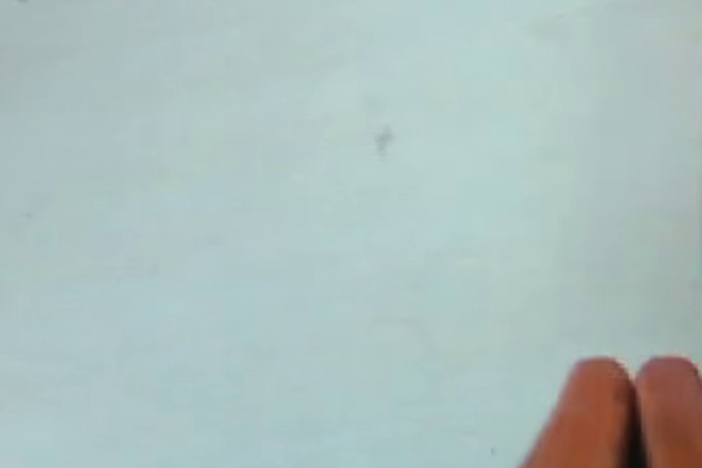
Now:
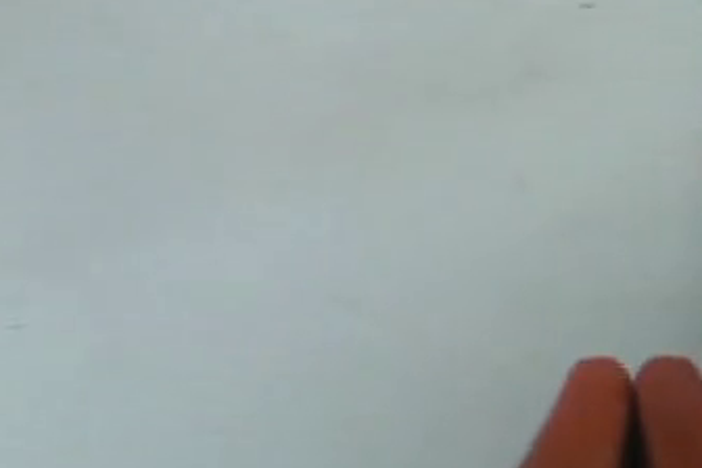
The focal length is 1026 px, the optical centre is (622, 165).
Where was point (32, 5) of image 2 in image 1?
out of view
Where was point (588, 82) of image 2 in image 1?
[49, 70]
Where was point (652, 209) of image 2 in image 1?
[137, 166]
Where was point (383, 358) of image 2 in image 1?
out of view
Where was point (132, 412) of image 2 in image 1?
out of view
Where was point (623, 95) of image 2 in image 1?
[90, 71]
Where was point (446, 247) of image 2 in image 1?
out of view
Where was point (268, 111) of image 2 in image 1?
out of view
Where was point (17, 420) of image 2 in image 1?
out of view
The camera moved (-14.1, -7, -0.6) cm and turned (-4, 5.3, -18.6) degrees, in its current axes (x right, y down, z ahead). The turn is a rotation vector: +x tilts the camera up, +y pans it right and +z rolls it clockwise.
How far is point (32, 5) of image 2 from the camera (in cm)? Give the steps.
Match in image 1: out of view, so can't triangulate
Depth ≈ 21.2 cm
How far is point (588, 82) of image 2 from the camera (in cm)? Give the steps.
Match in image 1: (49, 70)
Lens distortion: too large to triangulate
Depth ≈ 25.0 cm
